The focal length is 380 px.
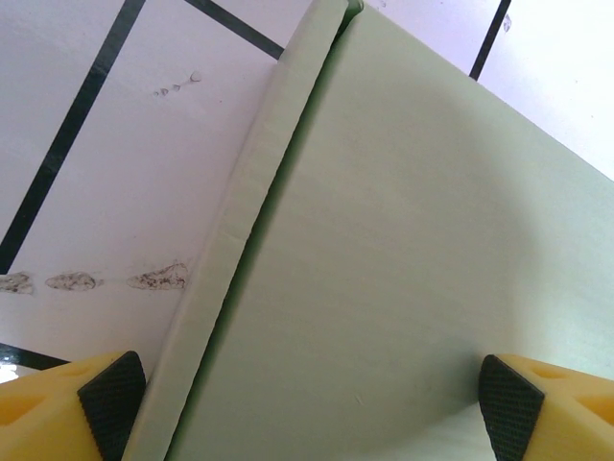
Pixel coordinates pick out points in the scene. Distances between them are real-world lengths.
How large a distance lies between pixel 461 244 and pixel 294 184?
0.055 metres

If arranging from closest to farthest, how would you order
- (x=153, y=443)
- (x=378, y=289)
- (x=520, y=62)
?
(x=153, y=443)
(x=378, y=289)
(x=520, y=62)

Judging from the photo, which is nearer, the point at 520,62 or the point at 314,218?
the point at 314,218

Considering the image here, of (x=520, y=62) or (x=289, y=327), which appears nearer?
(x=289, y=327)

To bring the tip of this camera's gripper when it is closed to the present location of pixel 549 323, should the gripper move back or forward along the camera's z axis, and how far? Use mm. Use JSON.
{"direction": "forward", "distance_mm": 36}

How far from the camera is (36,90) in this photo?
0.088 m

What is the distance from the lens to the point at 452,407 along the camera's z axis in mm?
110

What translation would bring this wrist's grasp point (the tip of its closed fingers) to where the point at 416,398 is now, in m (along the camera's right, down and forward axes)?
(0.030, 0.012, 0.011)

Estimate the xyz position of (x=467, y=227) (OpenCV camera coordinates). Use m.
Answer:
(0.048, -0.002, 0.113)

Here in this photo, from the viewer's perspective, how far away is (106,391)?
8.0 centimetres

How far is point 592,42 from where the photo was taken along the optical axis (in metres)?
0.149

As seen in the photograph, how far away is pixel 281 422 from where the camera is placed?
0.091m

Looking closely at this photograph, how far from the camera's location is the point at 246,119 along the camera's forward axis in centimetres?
10.6

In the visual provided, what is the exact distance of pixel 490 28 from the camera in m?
0.132

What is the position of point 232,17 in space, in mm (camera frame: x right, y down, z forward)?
(-20, -58, 102)

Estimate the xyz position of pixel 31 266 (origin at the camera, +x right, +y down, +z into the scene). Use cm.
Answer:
(-6.6, 0.8, 9.1)

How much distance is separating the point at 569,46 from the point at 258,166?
5.49 inches

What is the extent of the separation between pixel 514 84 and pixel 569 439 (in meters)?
0.120

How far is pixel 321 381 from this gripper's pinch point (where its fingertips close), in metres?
0.004

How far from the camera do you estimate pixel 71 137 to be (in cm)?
9.2

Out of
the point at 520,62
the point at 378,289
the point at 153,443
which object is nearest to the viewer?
the point at 153,443

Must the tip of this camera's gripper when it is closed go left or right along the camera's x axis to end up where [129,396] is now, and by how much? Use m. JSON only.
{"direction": "left", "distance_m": 0.043}

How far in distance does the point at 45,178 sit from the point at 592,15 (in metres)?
0.198

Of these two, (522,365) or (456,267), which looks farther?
(456,267)

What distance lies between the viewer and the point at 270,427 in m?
0.090

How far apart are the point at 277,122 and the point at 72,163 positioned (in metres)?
0.051
